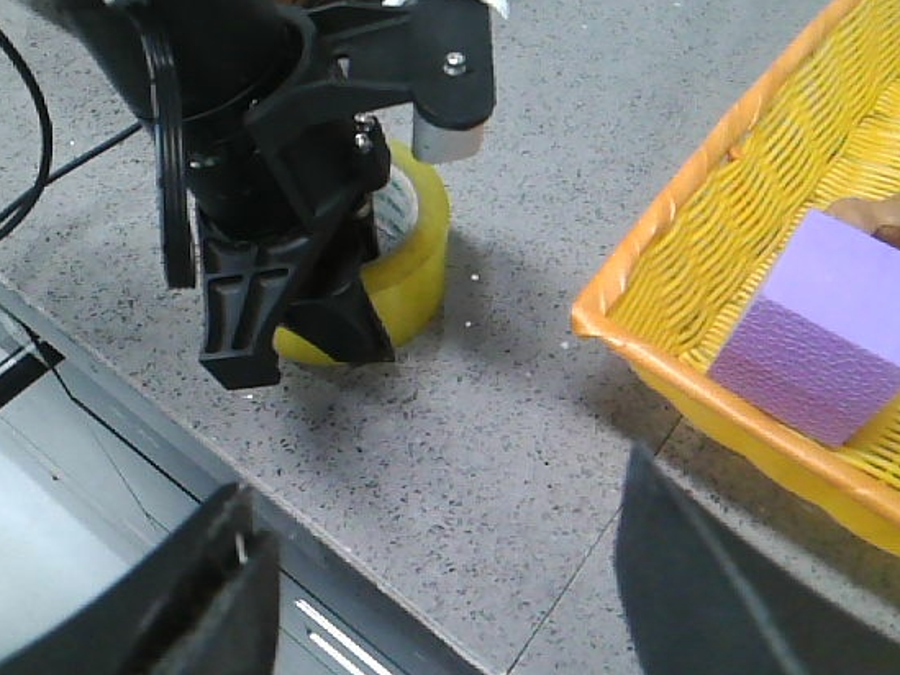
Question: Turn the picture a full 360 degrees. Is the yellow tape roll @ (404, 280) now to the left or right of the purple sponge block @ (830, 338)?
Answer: left

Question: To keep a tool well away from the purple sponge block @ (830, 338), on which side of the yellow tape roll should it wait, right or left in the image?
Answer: left

